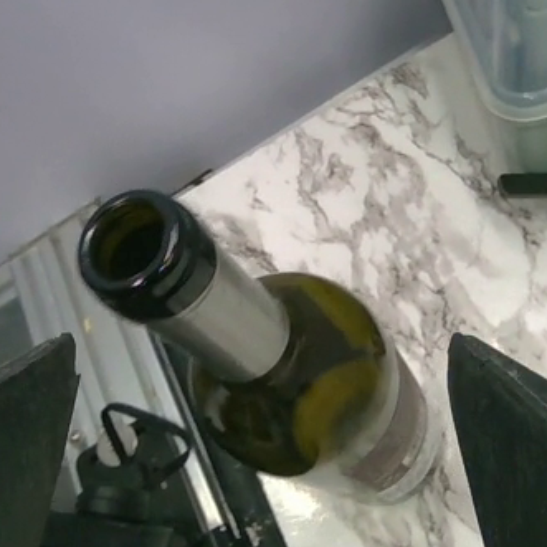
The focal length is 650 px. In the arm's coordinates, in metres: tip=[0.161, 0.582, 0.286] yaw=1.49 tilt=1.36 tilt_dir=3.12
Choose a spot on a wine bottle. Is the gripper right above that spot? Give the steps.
Wine bottle: at (303, 389)
Where the gripper would land: (348, 438)
Gap right in the image ~ -0.008 m
Gap up in the image ~ 0.010 m
Image right, in the arm's axes = (cos(yaw), sin(yaw)) = (cos(1.49), sin(1.49)) = (0.081, 0.997)
Image up, in the arm's axes = (-sin(yaw), cos(yaw)) = (-0.997, 0.081)
Move = gap right * image right + gap up * image up = -0.008 * (0.081, 0.997) + 0.010 * (-0.997, 0.081) = (-0.011, -0.007) m
New position = tip + move = (0.161, 0.582) + (-0.011, -0.007) = (0.150, 0.575) m
Length of the move = sqrt((-0.011)**2 + (-0.007)**2) = 0.013 m
Lined up (within 0.02 m)? 0.013 < 0.02, so yes
